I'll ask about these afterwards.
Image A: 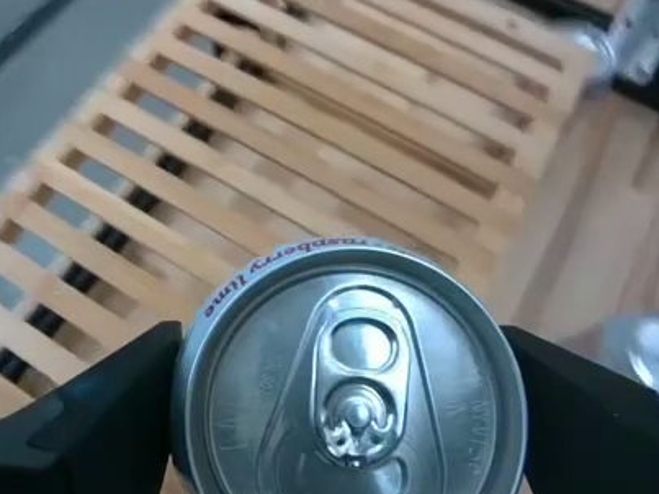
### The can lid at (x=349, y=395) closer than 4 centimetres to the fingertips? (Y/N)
Y

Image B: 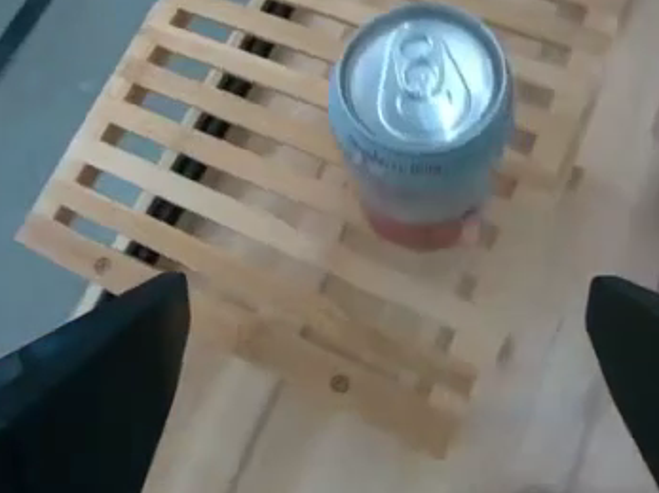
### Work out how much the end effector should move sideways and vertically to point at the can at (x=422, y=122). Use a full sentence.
Before approaching the can at (x=422, y=122), the arm must first move 1.7 centimetres right and 1.0 centimetres up.

